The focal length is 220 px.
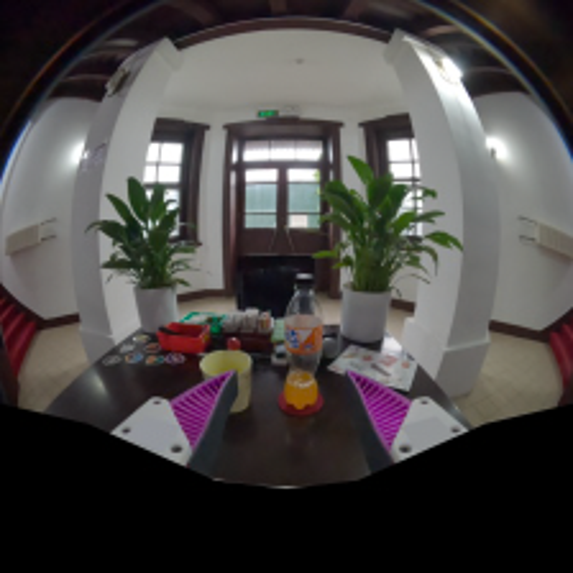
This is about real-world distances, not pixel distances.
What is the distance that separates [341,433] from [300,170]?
4055mm

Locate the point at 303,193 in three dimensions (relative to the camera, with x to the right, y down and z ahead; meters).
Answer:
(0.271, -1.646, 3.760)

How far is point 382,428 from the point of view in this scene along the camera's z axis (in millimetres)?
79

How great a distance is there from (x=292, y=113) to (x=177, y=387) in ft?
13.076

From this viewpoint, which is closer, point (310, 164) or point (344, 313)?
point (344, 313)

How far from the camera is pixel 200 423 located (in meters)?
0.082

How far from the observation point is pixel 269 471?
233mm

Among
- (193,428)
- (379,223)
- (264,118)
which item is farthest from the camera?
(264,118)

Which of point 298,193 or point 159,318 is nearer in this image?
point 159,318

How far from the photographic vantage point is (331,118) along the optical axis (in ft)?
9.557

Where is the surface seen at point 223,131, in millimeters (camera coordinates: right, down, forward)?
(-1102, -2639, 3051)

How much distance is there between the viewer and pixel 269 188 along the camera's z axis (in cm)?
374.2

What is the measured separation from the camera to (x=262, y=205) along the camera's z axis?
3.839 meters

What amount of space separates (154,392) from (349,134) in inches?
157.45

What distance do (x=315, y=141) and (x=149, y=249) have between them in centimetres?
387.3

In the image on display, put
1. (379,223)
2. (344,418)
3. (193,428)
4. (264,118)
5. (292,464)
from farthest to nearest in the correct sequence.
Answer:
(264,118) → (379,223) → (344,418) → (292,464) → (193,428)

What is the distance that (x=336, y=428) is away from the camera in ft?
1.053

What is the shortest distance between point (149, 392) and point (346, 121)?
13.539 ft

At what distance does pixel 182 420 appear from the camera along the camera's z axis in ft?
0.258

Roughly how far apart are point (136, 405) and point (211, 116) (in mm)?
4346

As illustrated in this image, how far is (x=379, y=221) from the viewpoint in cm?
59.9

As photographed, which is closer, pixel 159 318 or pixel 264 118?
pixel 159 318

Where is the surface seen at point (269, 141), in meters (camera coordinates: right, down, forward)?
(-0.328, -2.601, 3.447)
